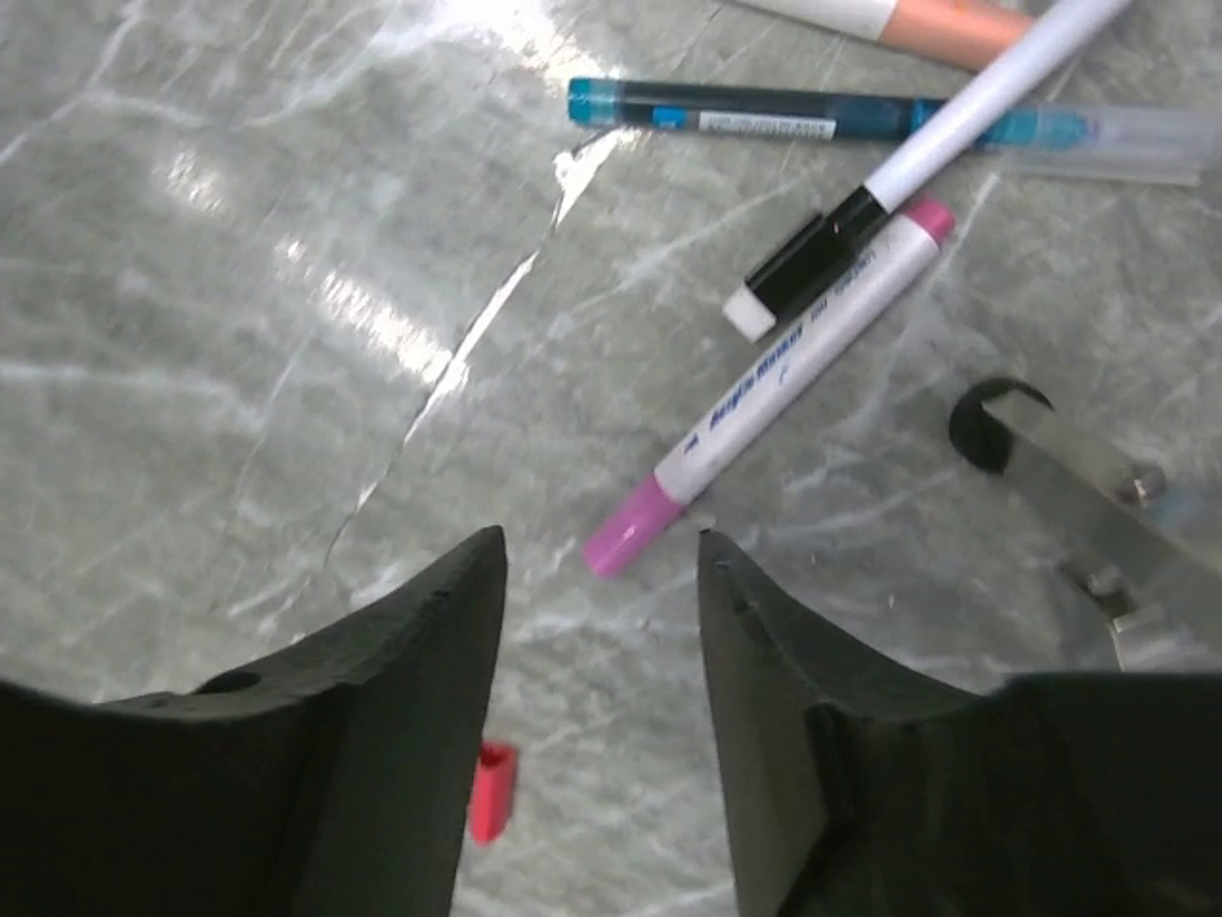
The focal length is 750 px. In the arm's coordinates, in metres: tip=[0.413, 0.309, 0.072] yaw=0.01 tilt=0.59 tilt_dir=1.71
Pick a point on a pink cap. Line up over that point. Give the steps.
Pink cap: at (646, 514)
Spot straight below the gripper: (625, 465)
Error right in the picture ≈ 0.007 m
Error up in the picture ≈ -0.010 m
Picture right, in the arm's axes = (cos(yaw), sin(yaw)) = (cos(0.01), sin(0.01)) = (1.000, 0.010)
Picture up, in the arm's axes = (-sin(yaw), cos(yaw)) = (-0.010, 1.000)
Move = error right · picture right + error up · picture up = 0.007 · (1.000, 0.010) + (-0.010) · (-0.010, 1.000) = (0.007, -0.010) m
Target = tip + move = (0.413, 0.309) + (0.007, -0.010) = (0.420, 0.299) m
Length of the move = √(0.007² + (-0.010)²) = 0.012 m
Lined up before moving (within 0.02 m)? 0.012 < 0.02, so yes
